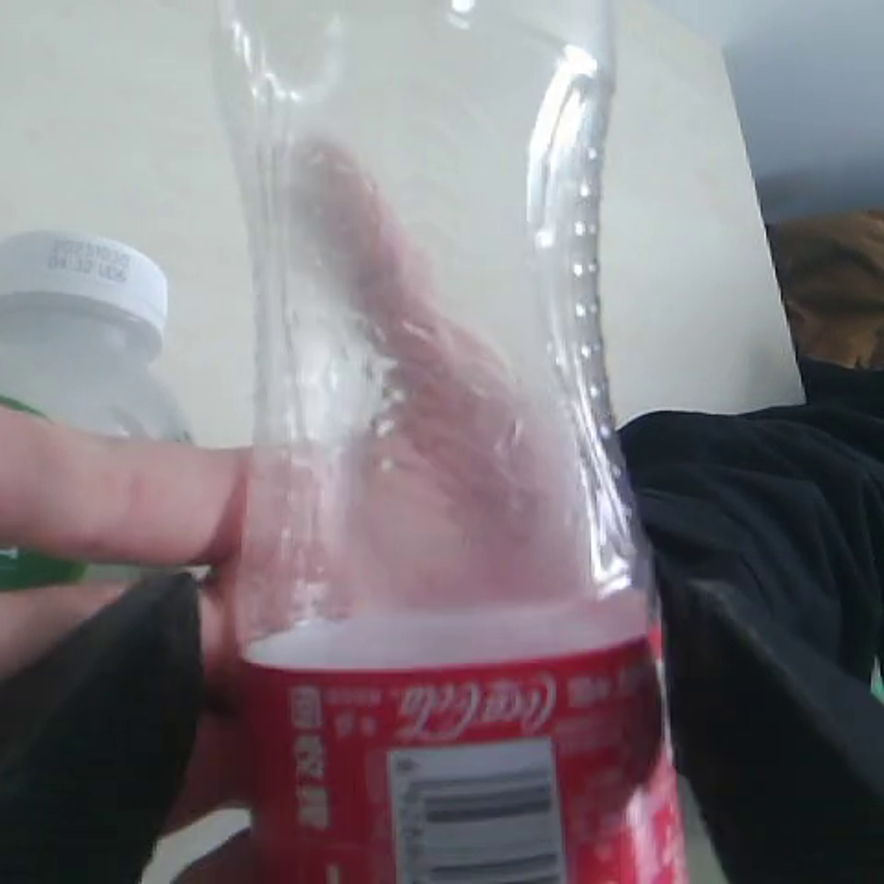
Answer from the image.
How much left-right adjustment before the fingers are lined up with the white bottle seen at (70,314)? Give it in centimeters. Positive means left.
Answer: 8.2
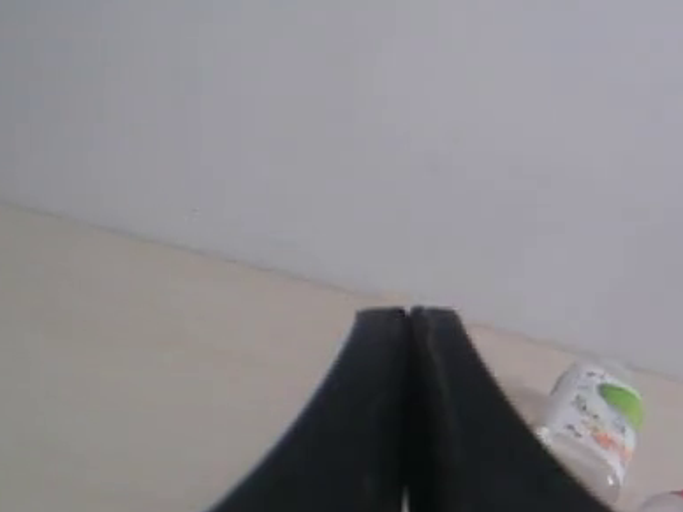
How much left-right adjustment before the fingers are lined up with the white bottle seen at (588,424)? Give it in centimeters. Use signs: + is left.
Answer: -10.8
